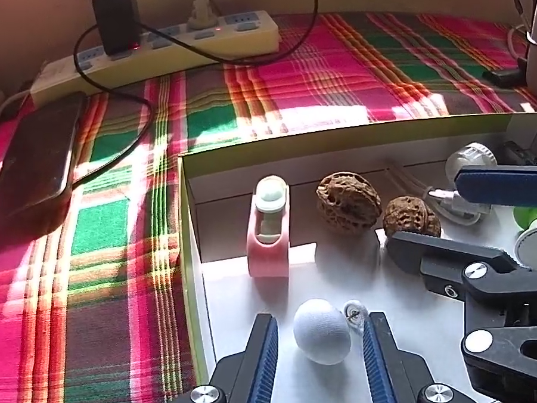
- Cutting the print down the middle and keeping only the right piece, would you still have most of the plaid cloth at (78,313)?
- No.
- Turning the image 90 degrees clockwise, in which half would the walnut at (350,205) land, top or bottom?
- Bottom.
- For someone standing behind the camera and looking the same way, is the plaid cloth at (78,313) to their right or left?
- Left.
